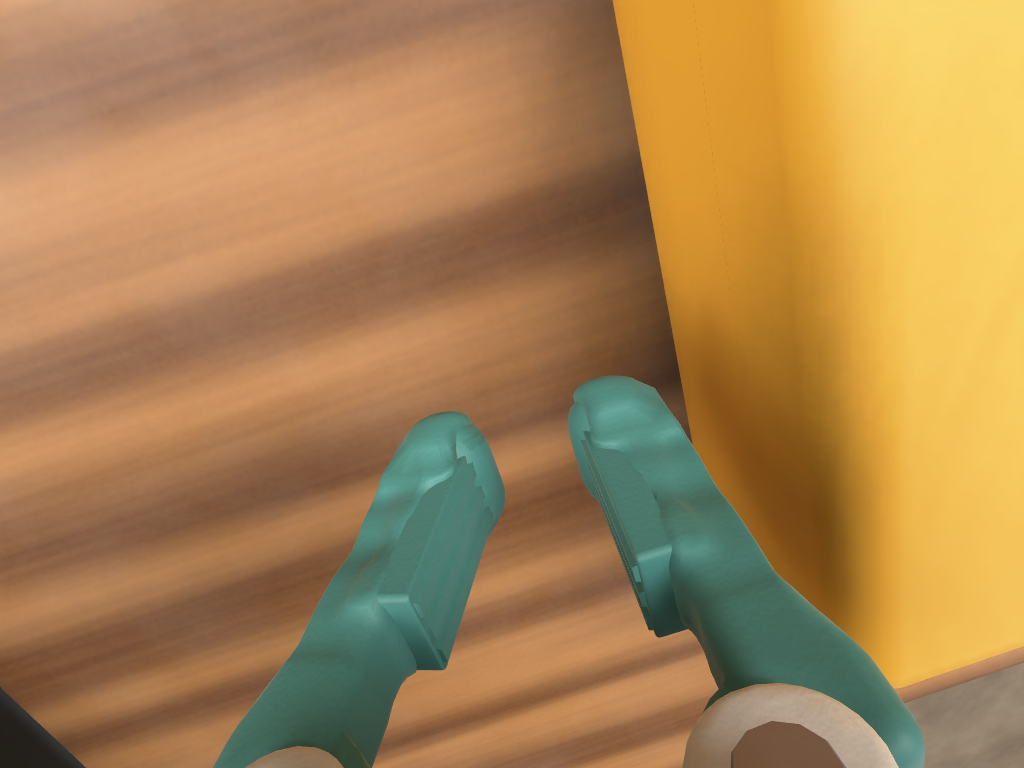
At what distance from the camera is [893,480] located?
11.2 centimetres

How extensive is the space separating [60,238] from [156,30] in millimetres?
58

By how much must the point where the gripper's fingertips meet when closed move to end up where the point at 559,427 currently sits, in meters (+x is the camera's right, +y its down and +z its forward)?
(0.012, 0.003, 0.099)

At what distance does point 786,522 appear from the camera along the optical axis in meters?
0.142

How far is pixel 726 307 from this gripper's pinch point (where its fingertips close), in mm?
50

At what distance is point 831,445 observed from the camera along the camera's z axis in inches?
4.46

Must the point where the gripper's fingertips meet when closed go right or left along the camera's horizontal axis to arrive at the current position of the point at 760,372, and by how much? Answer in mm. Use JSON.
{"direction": "right", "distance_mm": 44}

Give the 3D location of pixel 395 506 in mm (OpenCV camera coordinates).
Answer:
(-19, 19, 105)

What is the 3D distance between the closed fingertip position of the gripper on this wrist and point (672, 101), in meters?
0.071

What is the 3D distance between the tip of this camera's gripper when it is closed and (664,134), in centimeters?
7.1

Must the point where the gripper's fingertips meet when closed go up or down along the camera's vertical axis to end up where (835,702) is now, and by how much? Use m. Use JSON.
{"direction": "down", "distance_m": 0.018}

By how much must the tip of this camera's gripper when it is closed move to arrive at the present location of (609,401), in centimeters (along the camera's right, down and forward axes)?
(1.1, -0.9, -1.7)

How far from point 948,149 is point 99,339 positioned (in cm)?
19.8

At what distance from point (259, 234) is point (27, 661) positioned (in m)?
0.179

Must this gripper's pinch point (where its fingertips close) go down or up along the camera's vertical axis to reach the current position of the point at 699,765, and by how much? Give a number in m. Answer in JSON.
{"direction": "down", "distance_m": 0.023}

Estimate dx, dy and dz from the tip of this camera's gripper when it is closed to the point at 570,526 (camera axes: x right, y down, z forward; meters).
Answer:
(0.017, 0.041, 0.120)

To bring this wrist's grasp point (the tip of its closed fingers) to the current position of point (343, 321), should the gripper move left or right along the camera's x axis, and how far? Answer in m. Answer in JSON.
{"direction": "left", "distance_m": 0.053}

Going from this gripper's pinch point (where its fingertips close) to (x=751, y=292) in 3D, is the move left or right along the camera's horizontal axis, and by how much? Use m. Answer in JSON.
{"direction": "right", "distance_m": 0.039}

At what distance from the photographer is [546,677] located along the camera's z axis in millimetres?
279

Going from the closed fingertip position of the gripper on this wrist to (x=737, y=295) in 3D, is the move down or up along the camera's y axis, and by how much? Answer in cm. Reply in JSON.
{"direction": "up", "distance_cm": 2.8}
